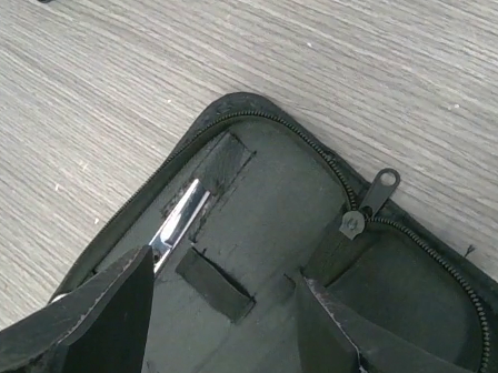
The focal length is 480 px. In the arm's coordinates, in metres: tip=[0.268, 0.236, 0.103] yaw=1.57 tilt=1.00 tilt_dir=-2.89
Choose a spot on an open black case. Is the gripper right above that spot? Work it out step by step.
Open black case: pixel (419, 286)
Where the gripper would land: (285, 280)
Offset right in the picture: about 0.060 m
Offset up in the picture: about -0.002 m
Picture right, in the arm's axes = (cos(yaw), sin(yaw)) = (cos(1.57), sin(1.57)) = (0.001, 1.000)
Picture up, in the arm's axes = (-sin(yaw), cos(yaw)) = (-1.000, 0.001)
Move = offset right * picture right + offset up * picture up = 0.060 * (0.001, 1.000) + (-0.002) * (-1.000, 0.001) = (0.002, 0.060) m
Goal = tip + move = (0.268, 0.236) + (0.002, 0.060) = (0.270, 0.296) m
Distance to move = sqrt(0.002^2 + 0.060^2) = 0.060 m
Lined up (within 0.02 m)? 0.060 >= 0.02, so no
